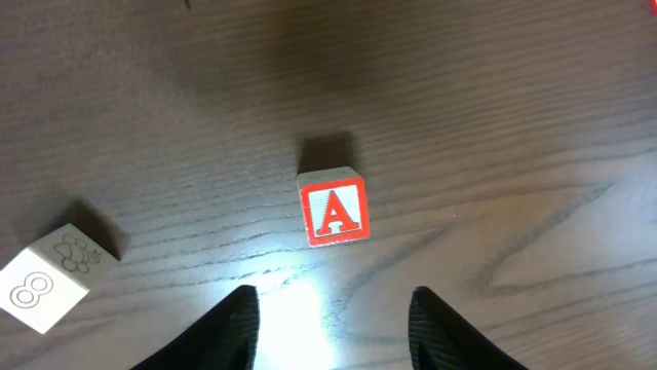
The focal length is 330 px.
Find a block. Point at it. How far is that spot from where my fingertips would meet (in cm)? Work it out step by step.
Where the fingertips would meet: pixel (327, 303), depth: about 9.5 cm
Block: pixel (48, 278), depth: about 13.8 cm
Forward = object depth - fingertip depth = 13.8 - 9.5 = 4.3 cm
Right of the fingertips: about -11.7 cm
Down from the fingertips: about 0.5 cm
Distance = sqrt(forward^2 + right^2 + down^2) = sqrt(4.3^2 + (-11.7)^2 + 0.5^2) = 12.5 cm
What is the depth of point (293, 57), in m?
0.16
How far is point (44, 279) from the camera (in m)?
0.14
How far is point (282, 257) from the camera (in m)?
0.19
